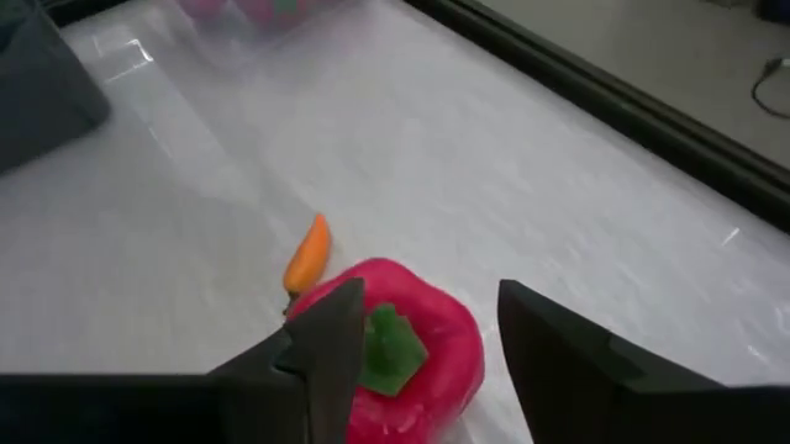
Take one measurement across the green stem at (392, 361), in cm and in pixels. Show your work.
Actual size ≈ 2.7 cm
Endpoints: (388, 396), (399, 314)
Size in the image = √((399 - 388)² + (396 - 314)²) = 83 px
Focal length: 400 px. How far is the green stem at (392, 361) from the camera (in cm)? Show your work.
Distance = focal length × actual size / size in the image = 400 × 2.7 / 83 = 13.0 cm
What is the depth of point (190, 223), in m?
0.258
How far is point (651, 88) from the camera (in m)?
1.531
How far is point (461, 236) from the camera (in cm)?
24.0
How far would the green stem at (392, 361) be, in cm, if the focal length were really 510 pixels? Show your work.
Distance = focal length × actual size / size in the image = 510 × 2.7 / 83 = 16.6 cm
